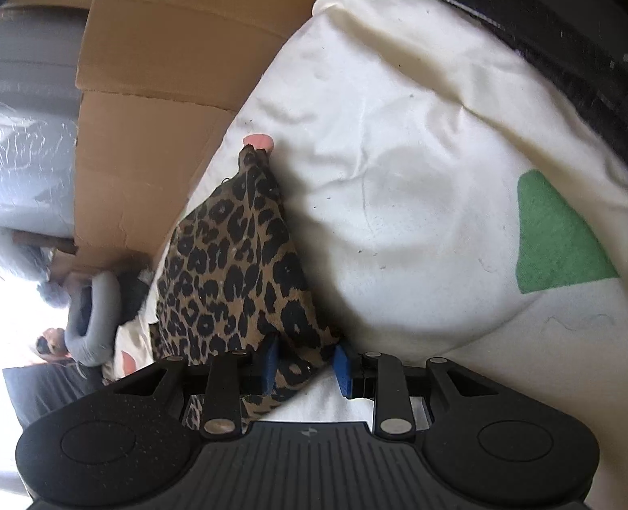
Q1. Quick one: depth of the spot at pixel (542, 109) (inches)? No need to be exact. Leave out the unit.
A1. 3

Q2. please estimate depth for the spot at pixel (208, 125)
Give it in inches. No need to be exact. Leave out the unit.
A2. 13

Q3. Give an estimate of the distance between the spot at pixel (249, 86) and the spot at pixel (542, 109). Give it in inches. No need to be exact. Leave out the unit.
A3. 12

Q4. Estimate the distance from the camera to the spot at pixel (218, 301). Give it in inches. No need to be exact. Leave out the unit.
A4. 7

